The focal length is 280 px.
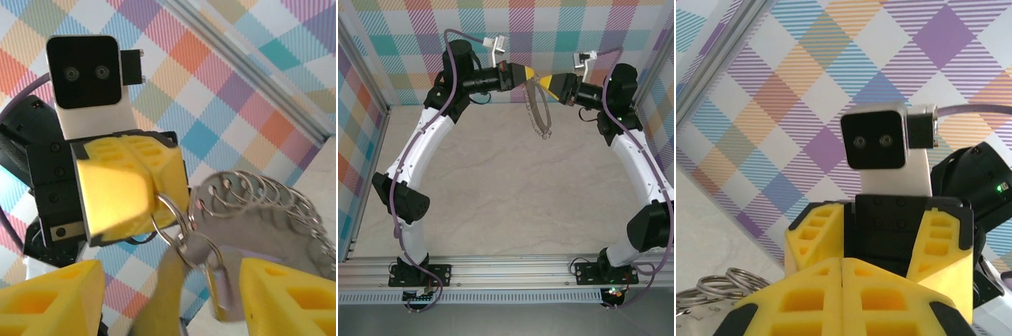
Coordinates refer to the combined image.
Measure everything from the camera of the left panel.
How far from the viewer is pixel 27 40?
0.693m

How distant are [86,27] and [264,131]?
57.9 cm

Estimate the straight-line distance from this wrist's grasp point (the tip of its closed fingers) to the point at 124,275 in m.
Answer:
0.795

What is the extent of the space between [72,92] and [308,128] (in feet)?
2.759

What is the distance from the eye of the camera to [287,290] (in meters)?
0.069

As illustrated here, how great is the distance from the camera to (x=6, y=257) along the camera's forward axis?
757 millimetres

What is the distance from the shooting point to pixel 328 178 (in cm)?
70.8

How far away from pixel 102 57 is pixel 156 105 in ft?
2.024

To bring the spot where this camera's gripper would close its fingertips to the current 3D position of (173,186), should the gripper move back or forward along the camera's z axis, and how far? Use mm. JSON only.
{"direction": "forward", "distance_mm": 22}

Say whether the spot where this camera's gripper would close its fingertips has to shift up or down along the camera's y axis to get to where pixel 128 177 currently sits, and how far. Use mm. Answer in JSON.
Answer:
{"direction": "up", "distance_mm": 32}

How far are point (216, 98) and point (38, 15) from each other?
0.514 m

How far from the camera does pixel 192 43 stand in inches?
30.05

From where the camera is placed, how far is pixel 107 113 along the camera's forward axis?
0.584 feet

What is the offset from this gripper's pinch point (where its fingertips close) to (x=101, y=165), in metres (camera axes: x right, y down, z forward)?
(-0.029, -0.037, 0.025)

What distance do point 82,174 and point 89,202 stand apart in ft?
0.041

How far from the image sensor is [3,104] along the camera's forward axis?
2.310 feet

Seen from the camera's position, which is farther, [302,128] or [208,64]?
[302,128]

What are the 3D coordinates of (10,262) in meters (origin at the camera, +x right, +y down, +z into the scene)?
(-0.442, 0.266, 0.760)

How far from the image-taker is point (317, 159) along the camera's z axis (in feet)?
2.591

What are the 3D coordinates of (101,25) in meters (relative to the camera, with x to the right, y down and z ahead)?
(-0.175, -0.374, 0.717)

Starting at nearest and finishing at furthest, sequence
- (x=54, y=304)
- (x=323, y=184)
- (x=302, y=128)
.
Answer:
1. (x=54, y=304)
2. (x=323, y=184)
3. (x=302, y=128)

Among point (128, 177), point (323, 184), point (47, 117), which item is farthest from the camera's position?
point (323, 184)

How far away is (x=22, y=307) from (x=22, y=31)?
2.615 feet

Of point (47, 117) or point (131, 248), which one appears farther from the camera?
point (131, 248)

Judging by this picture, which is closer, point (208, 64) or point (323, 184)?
point (323, 184)

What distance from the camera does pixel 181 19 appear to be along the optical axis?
0.745 m

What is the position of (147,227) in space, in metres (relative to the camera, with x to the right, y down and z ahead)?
(-0.009, 0.026, 0.121)
